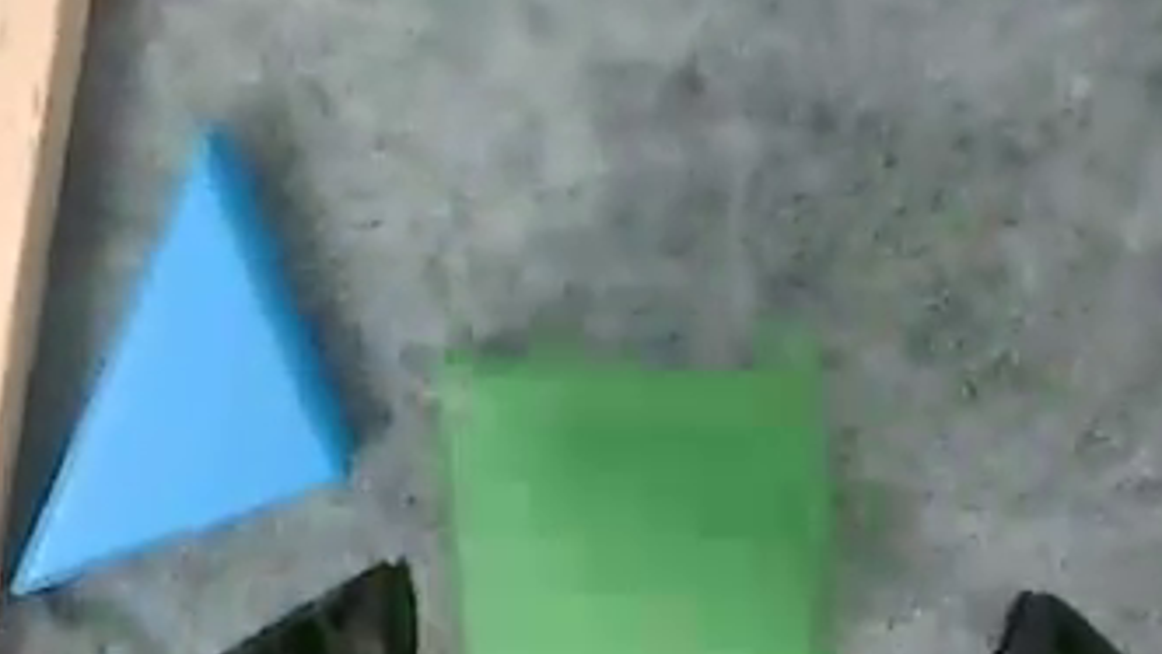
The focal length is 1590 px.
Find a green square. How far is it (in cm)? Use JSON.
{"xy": [642, 508], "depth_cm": 14.5}
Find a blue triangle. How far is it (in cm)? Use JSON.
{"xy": [215, 414], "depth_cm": 14.3}
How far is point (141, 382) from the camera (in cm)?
14.3
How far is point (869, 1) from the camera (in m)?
0.142
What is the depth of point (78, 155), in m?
0.147
